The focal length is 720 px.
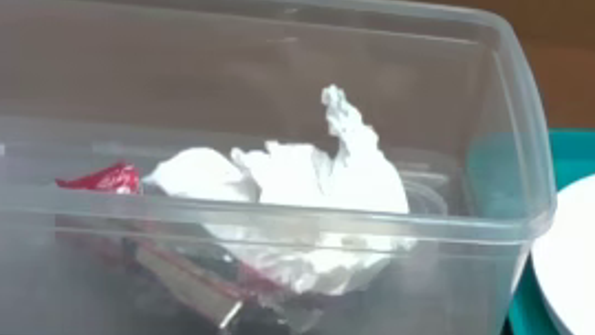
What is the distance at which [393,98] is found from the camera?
385 mm

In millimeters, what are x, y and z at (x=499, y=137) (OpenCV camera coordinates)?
(88, -13, 304)

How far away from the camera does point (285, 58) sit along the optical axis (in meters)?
0.384

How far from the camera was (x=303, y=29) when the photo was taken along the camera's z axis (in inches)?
14.72

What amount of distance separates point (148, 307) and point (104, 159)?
0.572 feet

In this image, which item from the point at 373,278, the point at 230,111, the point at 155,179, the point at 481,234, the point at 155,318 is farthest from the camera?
the point at 230,111

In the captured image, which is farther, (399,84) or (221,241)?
(399,84)

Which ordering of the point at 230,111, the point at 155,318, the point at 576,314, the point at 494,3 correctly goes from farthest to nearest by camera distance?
the point at 494,3 → the point at 230,111 → the point at 576,314 → the point at 155,318

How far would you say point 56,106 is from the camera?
0.420 m

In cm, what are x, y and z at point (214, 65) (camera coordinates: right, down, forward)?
(-4.0, -5.3, 39.3)

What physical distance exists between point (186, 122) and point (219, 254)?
0.608 ft

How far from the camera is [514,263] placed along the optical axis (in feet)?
0.746

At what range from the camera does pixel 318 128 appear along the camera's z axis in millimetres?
404

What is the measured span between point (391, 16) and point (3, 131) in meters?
0.221

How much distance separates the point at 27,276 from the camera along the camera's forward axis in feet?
0.849

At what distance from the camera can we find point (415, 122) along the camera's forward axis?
1.283 ft

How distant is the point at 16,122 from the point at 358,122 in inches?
7.64

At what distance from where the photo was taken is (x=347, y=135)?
0.343 metres

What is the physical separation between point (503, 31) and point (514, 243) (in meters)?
0.156

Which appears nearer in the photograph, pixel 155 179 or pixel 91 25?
pixel 155 179

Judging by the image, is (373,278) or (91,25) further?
(91,25)

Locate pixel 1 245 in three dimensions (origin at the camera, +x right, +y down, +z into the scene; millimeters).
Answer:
(-92, 26, 250)

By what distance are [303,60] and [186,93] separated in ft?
0.220
